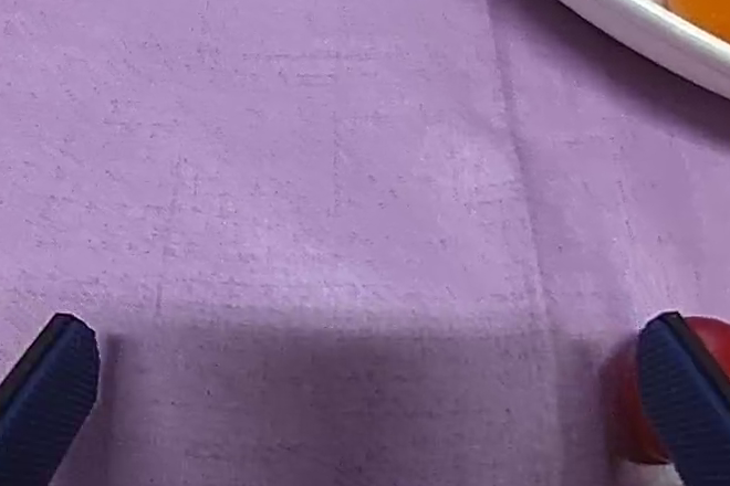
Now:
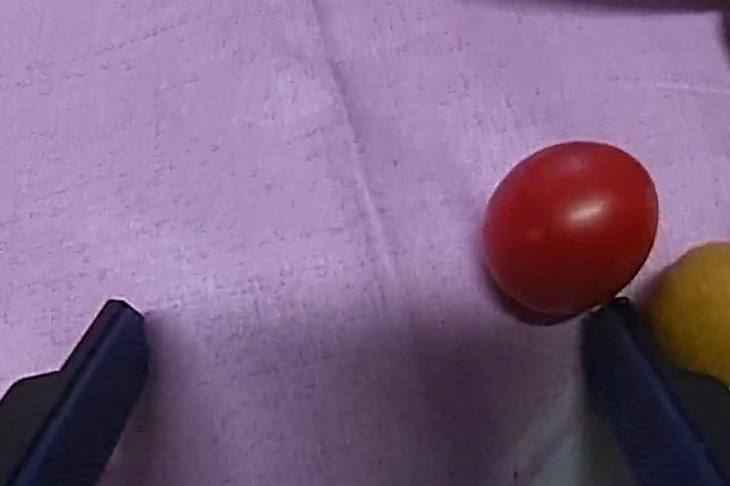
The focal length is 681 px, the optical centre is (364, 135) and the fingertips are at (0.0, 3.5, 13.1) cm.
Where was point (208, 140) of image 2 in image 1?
[387, 184]
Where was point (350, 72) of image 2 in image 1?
[529, 154]
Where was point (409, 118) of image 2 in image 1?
[574, 211]
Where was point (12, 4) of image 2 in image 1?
out of view
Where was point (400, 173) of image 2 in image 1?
[563, 261]
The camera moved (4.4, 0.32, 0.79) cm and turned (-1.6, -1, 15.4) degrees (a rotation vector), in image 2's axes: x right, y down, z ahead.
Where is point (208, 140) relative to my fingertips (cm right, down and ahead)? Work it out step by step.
Match in image 1: (387, 184)
Lens distortion: small
With the camera's turn undone = (387, 184) rotated by (1.6, 1, -15.4) degrees = (408, 156)
Parallax in x = 408 - 208 = 200 px
Pixels from centre = 408 - 364 = 44 px
Depth = (focal length * move right - pixels from centre * move ahead) / parallax = (681 * 4.4 - 44 * 0.79) / 200 = (2996.4 - 34.76) / 200 = 2961.64 / 200 = 14.8 cm
Right of the camera = (x - centre x) * depth / focal length = (208 - 364) * 14.8 / 681 = -3.4 cm
Down from the camera = (y - centre y) * depth / focal length = (140 - 135) * 14.8 / 681 = 0.1 cm
From the fingertips = (right, down, depth) - fingertips = (-3.4, 0.1, 14.8) - (0.0, 3.5, 13.1) = (-3.4, -3.4, 1.7) cm
Between the fingers? no
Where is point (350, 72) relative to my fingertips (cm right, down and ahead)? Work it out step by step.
Match in image 1: (529, 154)
Lens distortion: small
With the camera's turn undone = (529, 154) rotated by (1.6, 1, -15.4) degrees = (538, 89)
Parallax in x = 538 - 350 = 188 px
Pixels from centre = 538 - 364 = 174 px
Depth = (focal length * move right - pixels from centre * move ahead) / parallax = (681 * 4.4 - 174 * 0.79) / 188 = (2996.4 - 137.46) / 188 = 2858.94 / 188 = 15.2 cm
Right of the camera = (x - centre x) * depth / focal length = (350 - 364) * 15.2 / 681 = -0.3 cm
Down from the camera = (y - centre y) * depth / focal length = (72 - 135) * 15.2 / 681 = -1.4 cm
From the fingertips = (right, down, depth) - fingertips = (-0.3, -1.4, 15.2) - (0.0, 3.5, 13.1) = (-0.3, -4.9, 2.1) cm
Between the fingers? no
